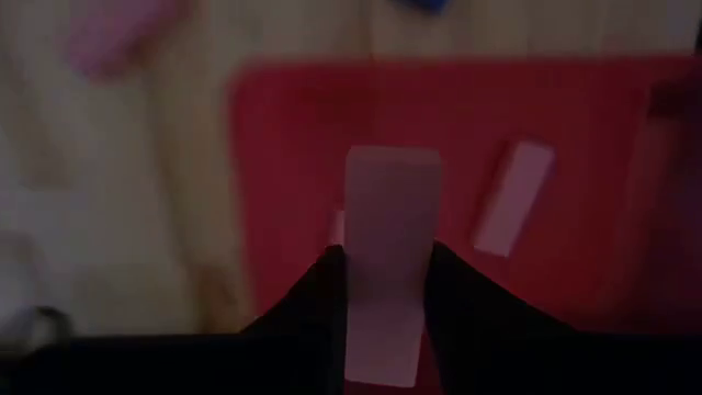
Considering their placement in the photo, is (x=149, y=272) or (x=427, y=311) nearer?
(x=427, y=311)

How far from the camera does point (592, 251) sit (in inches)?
10.53

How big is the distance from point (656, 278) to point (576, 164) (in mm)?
128

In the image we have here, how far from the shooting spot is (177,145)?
0.228 meters

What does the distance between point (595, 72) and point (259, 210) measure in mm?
239

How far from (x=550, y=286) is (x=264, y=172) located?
233 mm

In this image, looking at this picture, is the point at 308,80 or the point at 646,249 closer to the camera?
the point at 308,80

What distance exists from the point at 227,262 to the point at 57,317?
5.40 inches

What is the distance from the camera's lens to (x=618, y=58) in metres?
0.225

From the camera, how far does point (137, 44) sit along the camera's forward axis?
8.20 inches

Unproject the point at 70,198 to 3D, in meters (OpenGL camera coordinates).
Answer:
(-0.189, 0.002, -0.235)

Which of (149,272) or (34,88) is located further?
(149,272)

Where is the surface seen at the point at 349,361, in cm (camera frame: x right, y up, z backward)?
(-0.1, -4.9, -10.8)

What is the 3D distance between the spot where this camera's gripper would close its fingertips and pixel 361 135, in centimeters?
13.7

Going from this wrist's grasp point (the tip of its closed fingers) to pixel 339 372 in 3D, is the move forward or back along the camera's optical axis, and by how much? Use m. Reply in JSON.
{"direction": "back", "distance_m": 0.031}

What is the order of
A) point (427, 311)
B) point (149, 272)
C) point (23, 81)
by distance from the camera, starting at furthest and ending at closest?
1. point (149, 272)
2. point (23, 81)
3. point (427, 311)

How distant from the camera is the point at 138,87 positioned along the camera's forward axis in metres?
0.216

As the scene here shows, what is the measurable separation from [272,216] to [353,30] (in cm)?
13.1

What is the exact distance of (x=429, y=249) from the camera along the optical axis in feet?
0.313

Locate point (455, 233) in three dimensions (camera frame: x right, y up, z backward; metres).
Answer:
(0.074, -0.023, -0.257)

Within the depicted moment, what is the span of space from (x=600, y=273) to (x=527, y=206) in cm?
9.4

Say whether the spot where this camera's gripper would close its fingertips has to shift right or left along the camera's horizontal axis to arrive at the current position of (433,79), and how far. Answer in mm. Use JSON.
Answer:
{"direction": "right", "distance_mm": 41}

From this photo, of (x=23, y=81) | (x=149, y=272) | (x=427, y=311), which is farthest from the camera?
(x=149, y=272)

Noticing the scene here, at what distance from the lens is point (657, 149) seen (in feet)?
0.804

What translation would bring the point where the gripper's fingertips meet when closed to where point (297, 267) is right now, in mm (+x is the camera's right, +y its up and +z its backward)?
(-51, -29, -149)

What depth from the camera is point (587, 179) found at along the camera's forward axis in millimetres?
249

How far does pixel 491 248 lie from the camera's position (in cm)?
25.5
